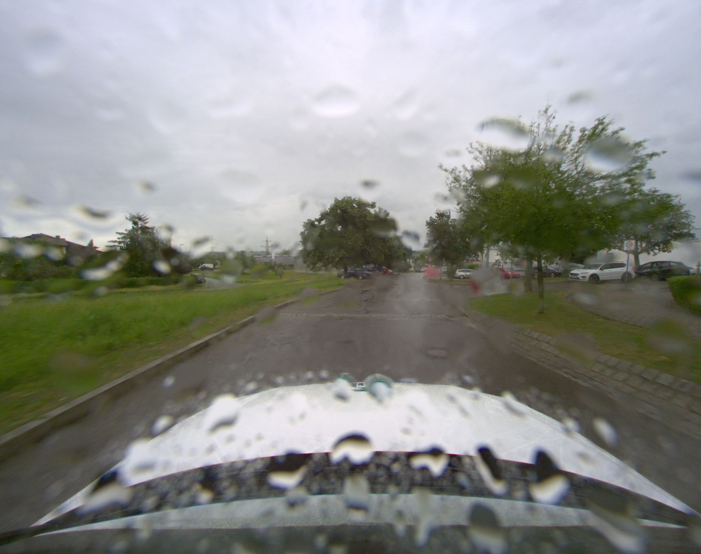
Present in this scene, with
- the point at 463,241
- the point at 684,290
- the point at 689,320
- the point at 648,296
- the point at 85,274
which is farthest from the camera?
the point at 85,274

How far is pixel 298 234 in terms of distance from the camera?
103 feet

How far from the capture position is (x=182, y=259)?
198ft

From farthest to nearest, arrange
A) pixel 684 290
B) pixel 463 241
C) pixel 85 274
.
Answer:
pixel 85 274
pixel 463 241
pixel 684 290

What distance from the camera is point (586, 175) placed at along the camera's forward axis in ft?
20.5

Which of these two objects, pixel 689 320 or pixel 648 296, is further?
pixel 648 296

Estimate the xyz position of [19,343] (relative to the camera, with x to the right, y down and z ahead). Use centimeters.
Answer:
(-554, 109, 526)

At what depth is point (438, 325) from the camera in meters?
8.30

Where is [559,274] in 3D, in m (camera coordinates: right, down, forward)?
(22.26, -0.23, 31.35)

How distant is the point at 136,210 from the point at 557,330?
68285 millimetres

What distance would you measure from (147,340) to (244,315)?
3072 mm

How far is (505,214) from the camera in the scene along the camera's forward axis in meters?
6.96

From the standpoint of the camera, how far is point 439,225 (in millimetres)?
29110

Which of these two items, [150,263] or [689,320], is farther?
[150,263]

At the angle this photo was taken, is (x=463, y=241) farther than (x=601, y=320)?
Yes

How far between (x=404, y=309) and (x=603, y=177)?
6.95m

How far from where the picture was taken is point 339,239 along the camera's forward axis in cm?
3027

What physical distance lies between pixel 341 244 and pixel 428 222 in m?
9.93

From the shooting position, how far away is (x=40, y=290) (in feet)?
151

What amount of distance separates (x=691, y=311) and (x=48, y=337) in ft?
54.5

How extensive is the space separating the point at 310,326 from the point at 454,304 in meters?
7.62

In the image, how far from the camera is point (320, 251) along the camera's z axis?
31262 millimetres

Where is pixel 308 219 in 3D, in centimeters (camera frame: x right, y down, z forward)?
(-446, -605, 3212)
